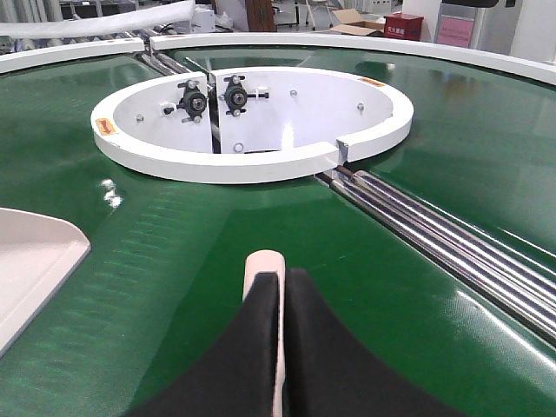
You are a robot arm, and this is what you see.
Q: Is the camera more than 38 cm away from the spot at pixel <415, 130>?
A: yes
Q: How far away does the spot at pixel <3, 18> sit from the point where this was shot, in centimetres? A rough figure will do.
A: 208 cm
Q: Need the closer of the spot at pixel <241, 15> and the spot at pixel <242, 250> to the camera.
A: the spot at pixel <242, 250>
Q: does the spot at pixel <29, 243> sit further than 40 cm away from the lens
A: yes
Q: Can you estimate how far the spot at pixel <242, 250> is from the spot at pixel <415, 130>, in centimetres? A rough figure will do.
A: 51 cm
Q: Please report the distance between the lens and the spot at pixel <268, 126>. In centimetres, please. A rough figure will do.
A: 117 cm
